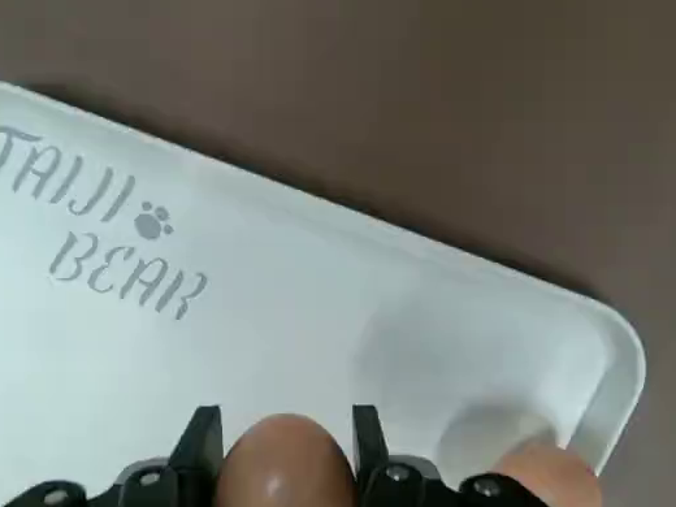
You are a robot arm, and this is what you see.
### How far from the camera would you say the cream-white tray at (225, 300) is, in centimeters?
Around 21.3cm

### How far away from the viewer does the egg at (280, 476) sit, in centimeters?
Around 12.2cm

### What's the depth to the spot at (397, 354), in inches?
Around 8.6in

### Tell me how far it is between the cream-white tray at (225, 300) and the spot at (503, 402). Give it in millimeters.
Around 128mm

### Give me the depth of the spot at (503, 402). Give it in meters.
Around 0.221m

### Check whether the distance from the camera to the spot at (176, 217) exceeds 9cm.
Yes

